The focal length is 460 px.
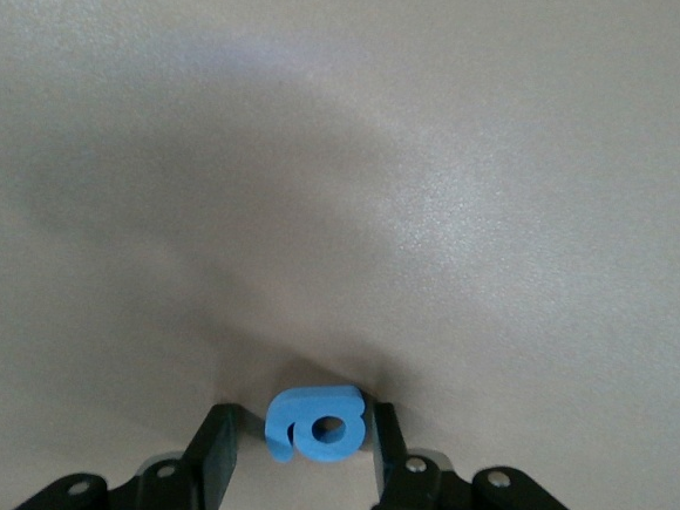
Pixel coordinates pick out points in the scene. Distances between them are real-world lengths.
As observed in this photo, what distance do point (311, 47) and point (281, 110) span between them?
20 mm

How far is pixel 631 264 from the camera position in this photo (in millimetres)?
151

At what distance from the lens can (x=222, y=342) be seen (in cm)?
14.9

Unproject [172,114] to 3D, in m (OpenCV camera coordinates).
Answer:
(-0.051, -0.043, 0.137)

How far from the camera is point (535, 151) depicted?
0.143m

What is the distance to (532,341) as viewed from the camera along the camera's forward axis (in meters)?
0.154

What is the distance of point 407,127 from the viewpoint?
140 mm

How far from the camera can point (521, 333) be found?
153 mm

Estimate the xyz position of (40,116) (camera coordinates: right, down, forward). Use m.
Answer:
(-0.091, -0.042, 0.135)

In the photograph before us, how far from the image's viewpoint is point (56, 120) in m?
0.135

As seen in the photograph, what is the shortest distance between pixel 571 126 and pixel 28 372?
193 mm

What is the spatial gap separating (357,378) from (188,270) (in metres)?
0.066

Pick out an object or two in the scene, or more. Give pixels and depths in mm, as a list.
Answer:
- blue letter (317, 423): 153 mm

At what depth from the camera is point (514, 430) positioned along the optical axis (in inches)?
6.25

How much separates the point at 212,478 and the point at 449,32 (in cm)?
14.7
